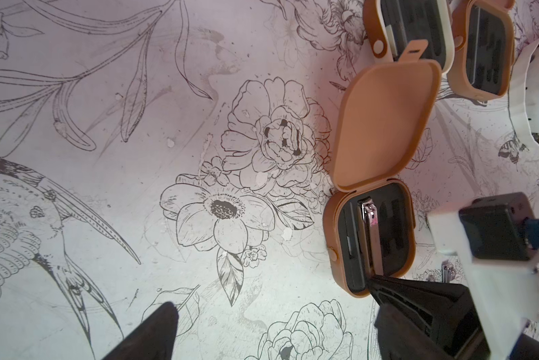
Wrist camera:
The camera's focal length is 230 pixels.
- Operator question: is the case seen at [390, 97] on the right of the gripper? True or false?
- true
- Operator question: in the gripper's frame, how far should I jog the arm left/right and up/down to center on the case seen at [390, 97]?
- right: 0.096 meters, then up: 0.065 meters
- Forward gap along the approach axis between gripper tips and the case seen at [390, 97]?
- approximately 0.146 meters
